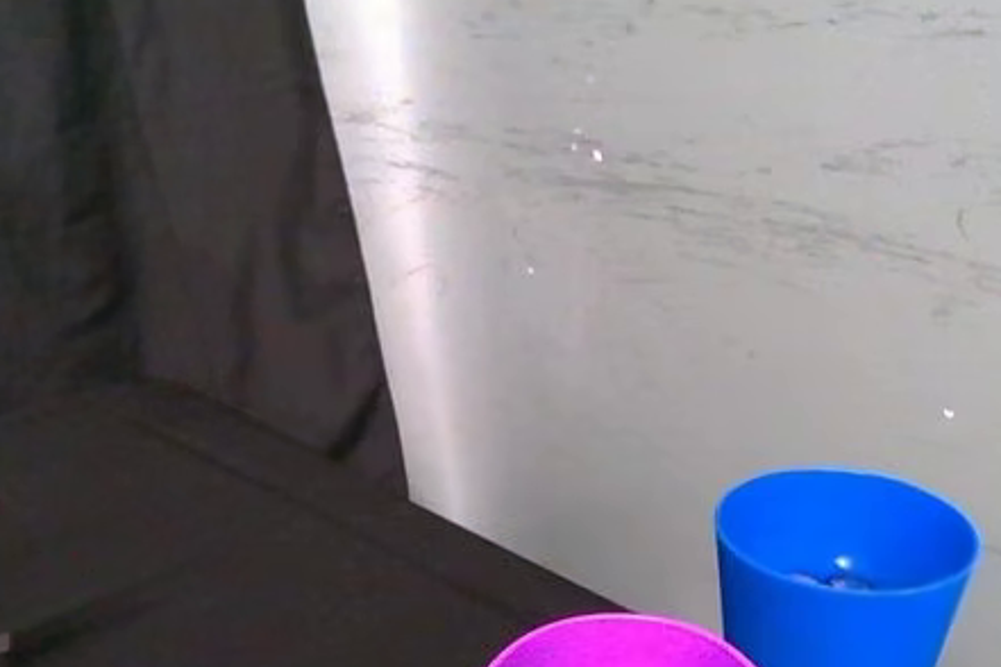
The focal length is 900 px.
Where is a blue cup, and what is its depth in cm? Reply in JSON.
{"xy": [843, 566], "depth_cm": 25.5}
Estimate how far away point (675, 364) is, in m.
0.759
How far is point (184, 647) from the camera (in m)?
0.463
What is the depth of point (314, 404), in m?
0.894
